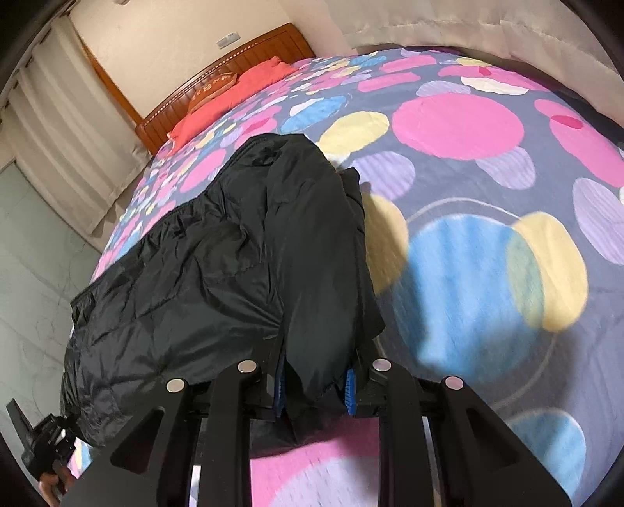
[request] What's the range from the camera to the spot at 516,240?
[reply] approx. 11.7 cm
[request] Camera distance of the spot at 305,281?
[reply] approx. 10.2 cm
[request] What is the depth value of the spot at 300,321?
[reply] approx. 9.2 cm
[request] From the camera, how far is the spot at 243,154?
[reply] approx. 23.4 cm
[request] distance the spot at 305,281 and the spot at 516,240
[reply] approx. 14.1 cm
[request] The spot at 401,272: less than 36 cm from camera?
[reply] yes
